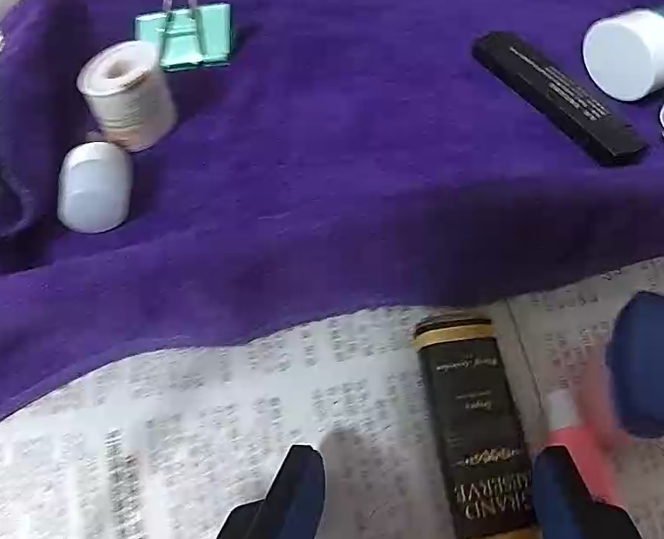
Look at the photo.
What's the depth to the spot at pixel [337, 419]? About 0.134 metres from the camera.
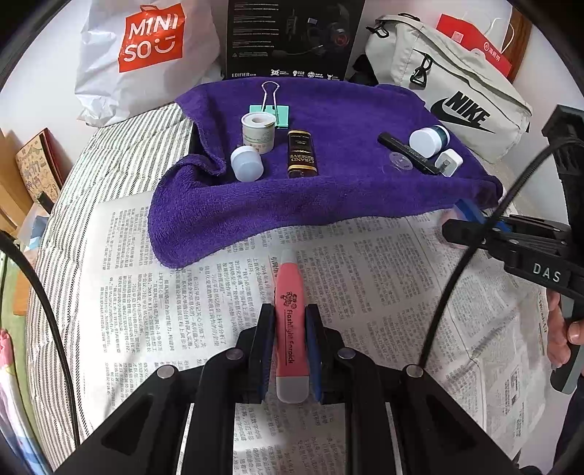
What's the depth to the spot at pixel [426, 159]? About 0.202 metres from the camera.
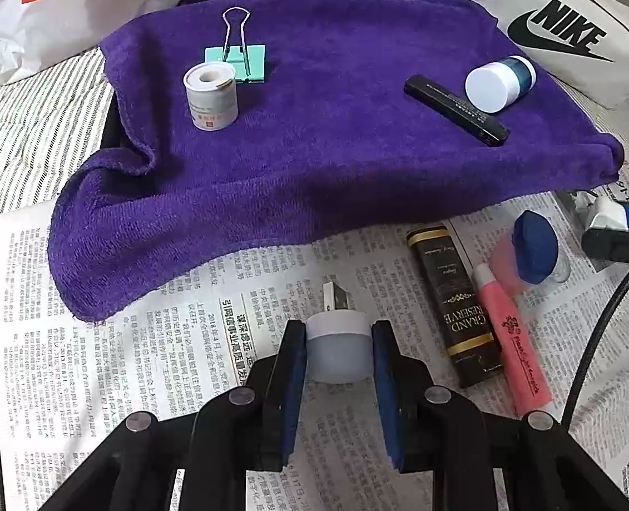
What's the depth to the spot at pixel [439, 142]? About 0.196 metres from the camera.
